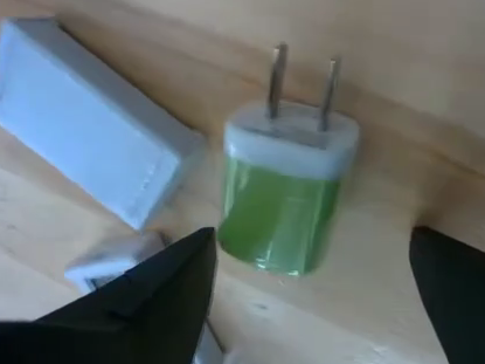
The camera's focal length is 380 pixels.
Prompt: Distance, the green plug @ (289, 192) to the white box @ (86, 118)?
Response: About 5.9 cm

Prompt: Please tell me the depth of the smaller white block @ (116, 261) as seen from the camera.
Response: About 13.1 cm

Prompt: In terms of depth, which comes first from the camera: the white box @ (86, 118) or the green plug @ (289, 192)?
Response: The green plug

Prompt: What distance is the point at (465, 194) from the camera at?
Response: About 9.3 cm

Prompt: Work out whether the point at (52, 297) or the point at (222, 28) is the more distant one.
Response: The point at (52, 297)

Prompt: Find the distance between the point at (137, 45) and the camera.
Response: About 10.9 cm

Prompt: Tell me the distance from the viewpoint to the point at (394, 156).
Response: About 9.5 cm

